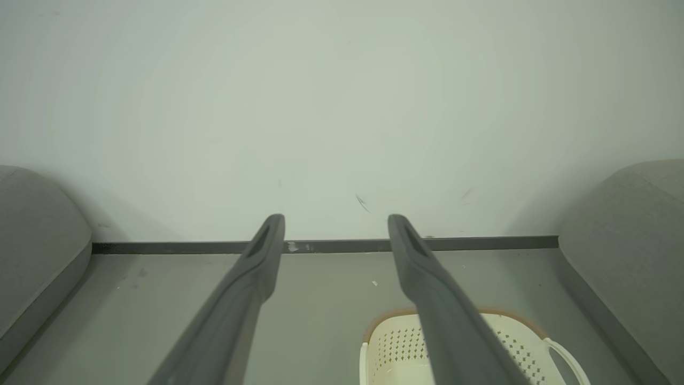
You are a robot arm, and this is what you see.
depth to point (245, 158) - 24.0 inches
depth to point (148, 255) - 29.5 inches
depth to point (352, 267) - 27.6 inches
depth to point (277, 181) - 25.3 inches
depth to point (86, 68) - 19.9 inches
